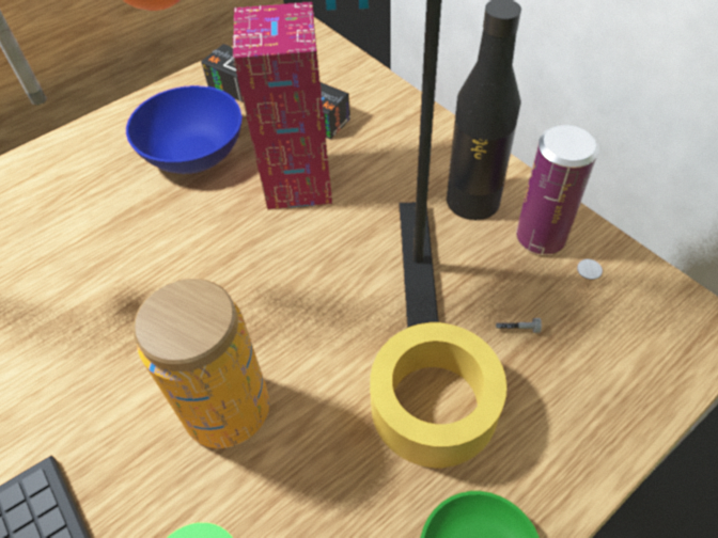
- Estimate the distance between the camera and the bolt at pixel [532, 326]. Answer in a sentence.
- From the viewpoint of this photo, the bolt at pixel [532, 326] is 60.0 cm away.
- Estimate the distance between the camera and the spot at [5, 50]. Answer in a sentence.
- From the viewpoint of this photo, the spot at [5, 50] is 44.7 cm away.
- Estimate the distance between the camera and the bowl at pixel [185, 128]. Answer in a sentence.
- From the viewpoint of this photo, the bowl at pixel [185, 128] is 78.4 cm away.
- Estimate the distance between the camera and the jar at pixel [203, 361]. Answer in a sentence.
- From the viewpoint of this photo, the jar at pixel [203, 361] is 43.8 cm away.
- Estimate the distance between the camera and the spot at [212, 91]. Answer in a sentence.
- From the viewpoint of this photo, the spot at [212, 91] is 76.5 cm away.
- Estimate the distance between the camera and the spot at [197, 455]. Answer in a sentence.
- From the viewpoint of this photo, the spot at [197, 455] is 54.8 cm away.
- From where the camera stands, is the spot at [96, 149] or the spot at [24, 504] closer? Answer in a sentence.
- Of the spot at [24, 504] and the spot at [96, 149], the one nearer the lens is the spot at [24, 504].
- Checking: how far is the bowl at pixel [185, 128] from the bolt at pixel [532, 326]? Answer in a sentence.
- Taking depth into account, the bowl at pixel [185, 128] and the bolt at pixel [532, 326] are 47.1 cm apart.
